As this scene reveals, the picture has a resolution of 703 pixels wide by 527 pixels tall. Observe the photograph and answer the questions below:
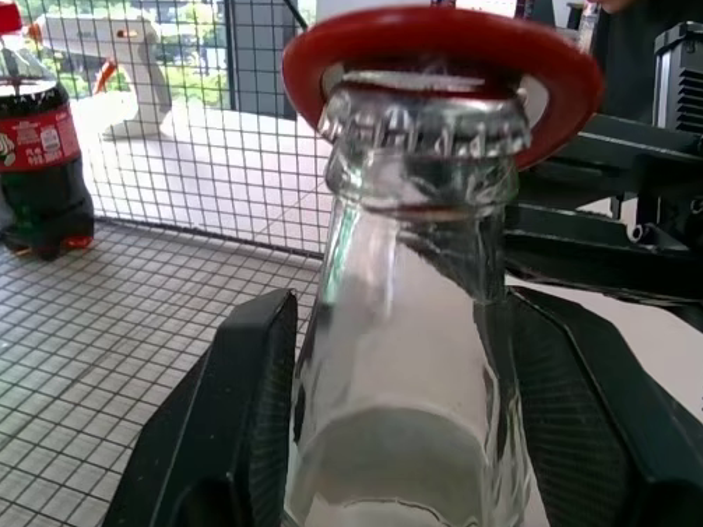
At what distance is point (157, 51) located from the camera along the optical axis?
1.802ft

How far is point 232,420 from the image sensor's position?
63 mm

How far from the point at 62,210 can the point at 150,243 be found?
2.37 inches

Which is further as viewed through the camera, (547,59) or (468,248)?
(468,248)

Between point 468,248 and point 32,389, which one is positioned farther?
point 32,389

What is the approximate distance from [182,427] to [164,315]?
26.5 centimetres

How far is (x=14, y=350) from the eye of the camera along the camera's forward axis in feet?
0.926

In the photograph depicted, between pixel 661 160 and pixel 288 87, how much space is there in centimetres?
8.7

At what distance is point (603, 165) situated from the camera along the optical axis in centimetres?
12.2

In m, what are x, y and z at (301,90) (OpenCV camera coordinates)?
(-0.007, -0.024, 0.076)

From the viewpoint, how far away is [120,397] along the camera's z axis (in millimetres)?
256

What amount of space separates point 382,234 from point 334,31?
0.099ft

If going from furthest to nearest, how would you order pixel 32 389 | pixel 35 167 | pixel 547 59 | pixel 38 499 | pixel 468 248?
pixel 35 167 → pixel 32 389 → pixel 38 499 → pixel 468 248 → pixel 547 59

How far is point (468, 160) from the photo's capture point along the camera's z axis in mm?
75

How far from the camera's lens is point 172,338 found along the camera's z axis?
11.61 inches

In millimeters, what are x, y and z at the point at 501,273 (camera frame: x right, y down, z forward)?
(25, 2, 93)

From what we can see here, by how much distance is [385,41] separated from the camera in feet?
0.204

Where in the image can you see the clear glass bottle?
(410,392)
